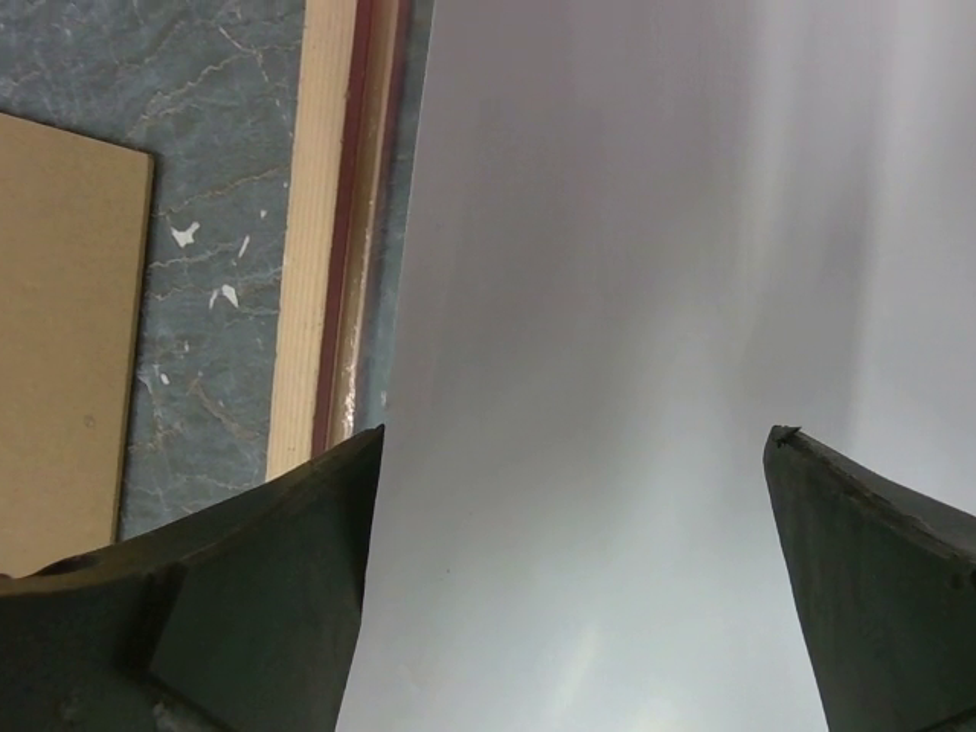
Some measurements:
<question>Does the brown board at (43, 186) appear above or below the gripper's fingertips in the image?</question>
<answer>In the image, the brown board at (43, 186) is above the gripper's fingertips.</answer>
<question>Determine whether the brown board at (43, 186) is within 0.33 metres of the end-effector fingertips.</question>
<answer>Yes</answer>
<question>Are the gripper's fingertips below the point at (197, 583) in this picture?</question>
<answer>No.</answer>
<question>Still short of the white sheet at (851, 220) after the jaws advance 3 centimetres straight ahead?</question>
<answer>Yes</answer>
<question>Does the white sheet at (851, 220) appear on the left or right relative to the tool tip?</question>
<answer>Right, as far as I can tell.</answer>
